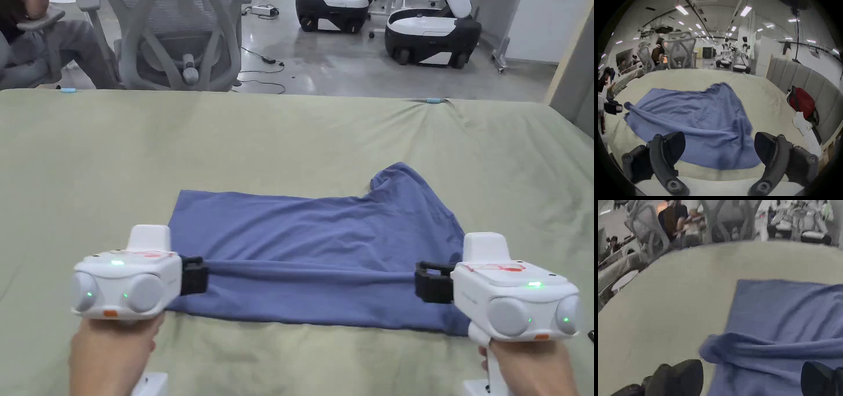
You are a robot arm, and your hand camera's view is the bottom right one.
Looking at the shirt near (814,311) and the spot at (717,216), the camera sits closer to the shirt near (814,311).
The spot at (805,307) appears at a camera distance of 244 millimetres.
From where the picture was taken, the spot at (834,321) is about 188 millimetres away.
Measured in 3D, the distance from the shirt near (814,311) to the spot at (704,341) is 252 millimetres.
